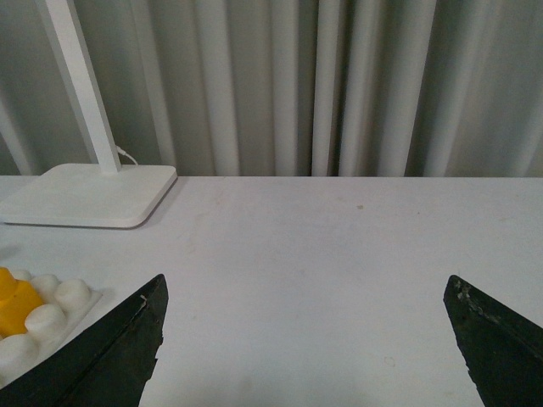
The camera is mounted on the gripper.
Prompt: what correction lines the end effector up with the yellow block? horizontal and vertical
A) left: 211 mm; down: 129 mm
B) right: 211 mm; down: 129 mm
C) left: 211 mm; up: 129 mm
D) right: 211 mm; up: 129 mm
Response: A

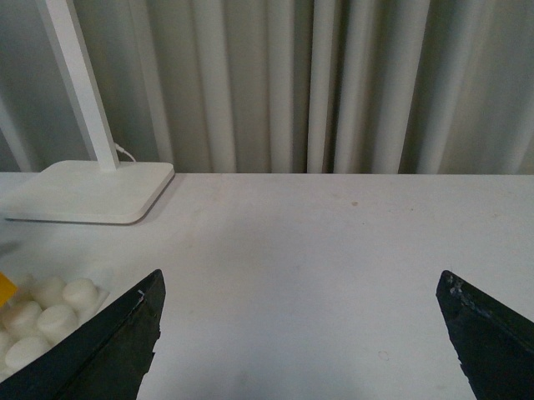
Prompt: what correction lines the end effector up with the yellow block? horizontal and vertical
A) right: 208 mm; down: 113 mm
B) right: 208 mm; up: 113 mm
C) left: 208 mm; up: 113 mm
D) left: 208 mm; down: 113 mm
Response: D

